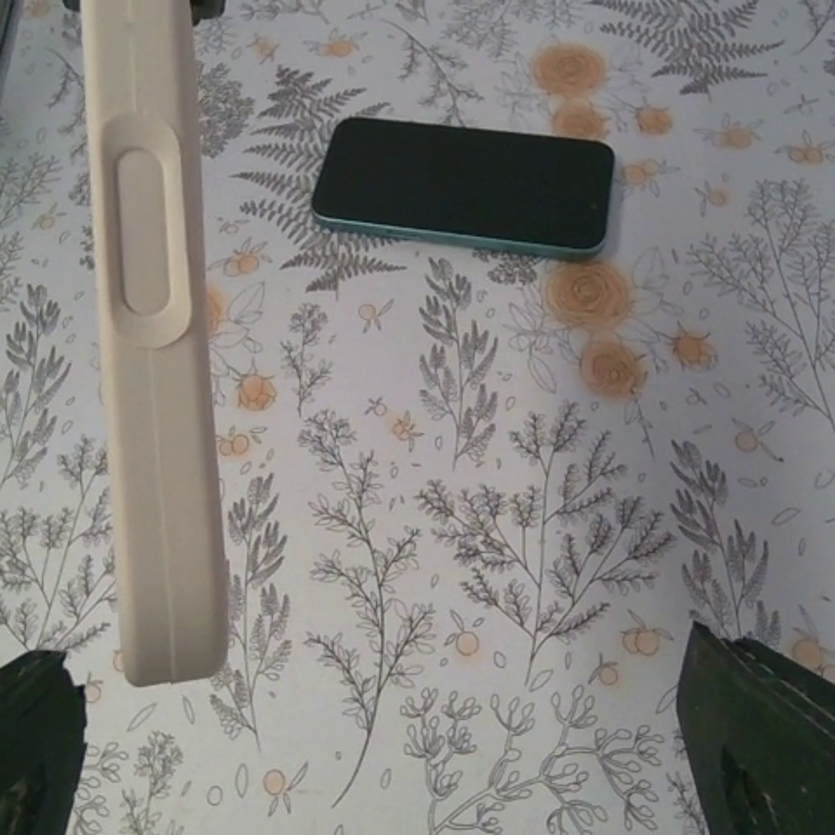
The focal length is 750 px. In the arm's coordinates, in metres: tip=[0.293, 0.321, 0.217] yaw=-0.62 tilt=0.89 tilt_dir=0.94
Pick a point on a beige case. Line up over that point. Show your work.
Beige case: at (185, 621)
Spot straight below the gripper: (402, 748)
Error right in the image ≈ -0.023 m
Error up in the image ≈ 0.005 m
Image right, in the arm's axes = (cos(yaw), sin(yaw)) = (cos(-0.62), sin(-0.62)) = (0.814, -0.581)
Image up, in the arm's axes = (-sin(yaw), cos(yaw)) = (0.581, 0.814)
Move = error right * image right + error up * image up = -0.023 * (0.814, -0.581) + 0.005 * (0.581, 0.814) = (-0.016, 0.017) m
Goal = tip + move = (0.293, 0.321) + (-0.016, 0.017) = (0.277, 0.338) m
Length of the move = sqrt((-0.016)^2 + 0.017^2) = 0.023 m
Lined up before the move (within 0.02 m)? 0.023 >= 0.02, so no
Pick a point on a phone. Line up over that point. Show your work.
Phone: at (482, 190)
Spot straight below the gripper: (402, 748)
Error right in the image ≈ 0.043 m
Error up in the image ≈ 0.255 m
Image right, in the arm's axes = (cos(yaw), sin(yaw)) = (cos(-0.62), sin(-0.62)) = (0.814, -0.581)
Image up, in the arm's axes = (-sin(yaw), cos(yaw)) = (0.581, 0.814)
Move = error right * image right + error up * image up = 0.043 * (0.814, -0.581) + 0.255 * (0.581, 0.814) = (0.183, 0.183) m
Goal = tip + move = (0.293, 0.321) + (0.183, 0.183) = (0.476, 0.504) m
Length of the move = sqrt(0.183^2 + 0.183^2) = 0.259 m
Lined up before the move (within 0.02 m)? 0.259 >= 0.02, so no
